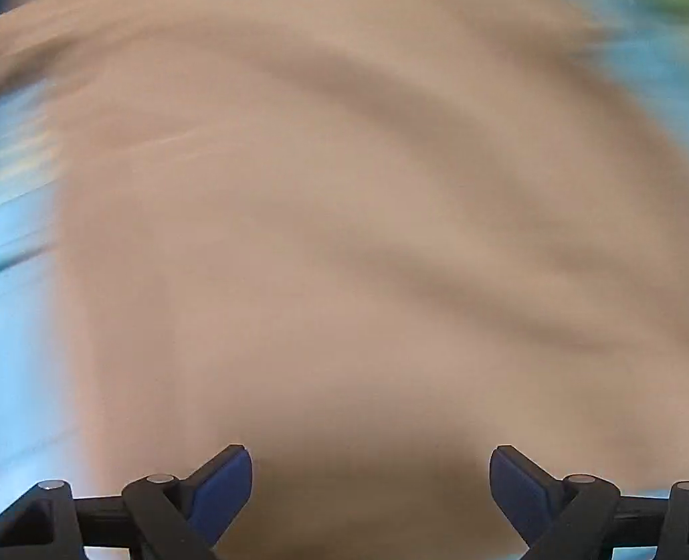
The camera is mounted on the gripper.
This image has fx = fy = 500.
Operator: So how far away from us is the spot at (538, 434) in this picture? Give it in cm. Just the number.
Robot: 20
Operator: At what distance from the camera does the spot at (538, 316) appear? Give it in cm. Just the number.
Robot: 22
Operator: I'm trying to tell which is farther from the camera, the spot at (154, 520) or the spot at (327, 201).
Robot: spot at (327, 201)
